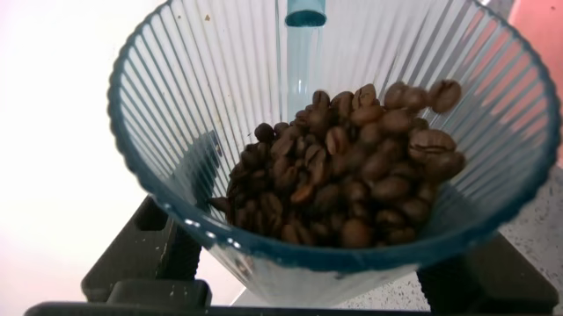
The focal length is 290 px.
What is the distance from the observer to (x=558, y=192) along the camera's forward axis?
0.173 metres

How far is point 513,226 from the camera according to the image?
0.193 meters

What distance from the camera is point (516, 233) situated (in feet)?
0.625

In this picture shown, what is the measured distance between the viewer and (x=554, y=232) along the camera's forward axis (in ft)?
0.564

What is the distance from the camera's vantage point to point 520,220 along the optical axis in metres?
0.189

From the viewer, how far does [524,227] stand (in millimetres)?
186

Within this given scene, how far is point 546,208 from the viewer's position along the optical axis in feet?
0.580
